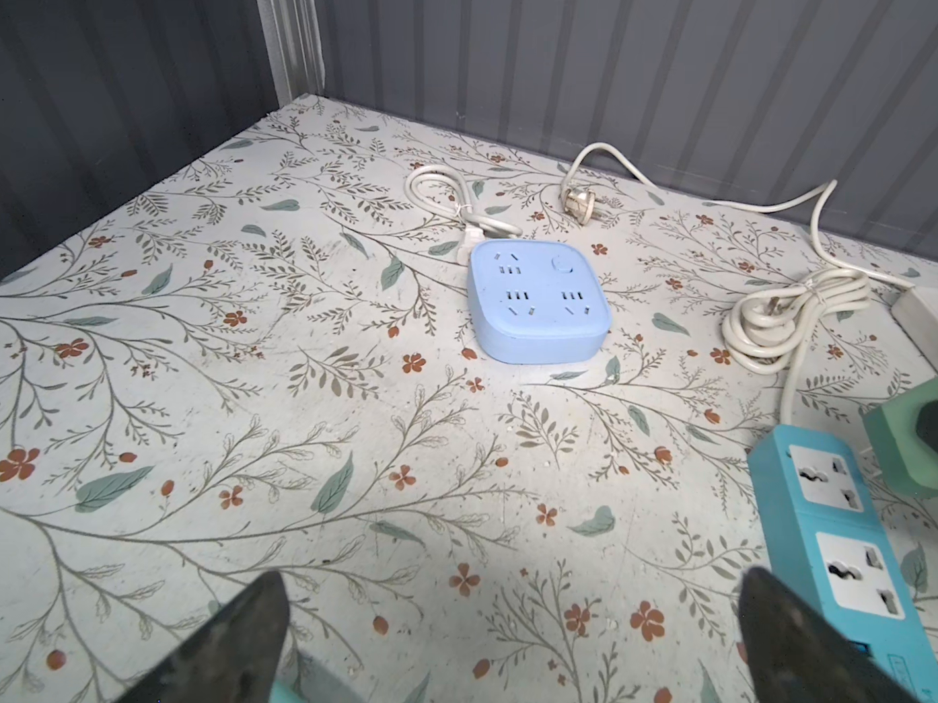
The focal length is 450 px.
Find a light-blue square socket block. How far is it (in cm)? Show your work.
Position in the image: (540, 310)
Opposite edges: (469, 302), (606, 302)
Apparent size = 606 - 469 = 137 px
Actual size ≈ 10.0 cm
Depth = focal length * actual size / apparent size = 450 * 10.0 / 137 = 32.8 cm
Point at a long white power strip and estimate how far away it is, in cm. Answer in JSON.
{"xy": [935, 313], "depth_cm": 38.3}
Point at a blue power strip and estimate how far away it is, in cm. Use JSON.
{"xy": [827, 540], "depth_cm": 23.4}
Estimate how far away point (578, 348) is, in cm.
31.7
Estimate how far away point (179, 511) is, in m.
0.230
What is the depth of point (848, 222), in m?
0.542
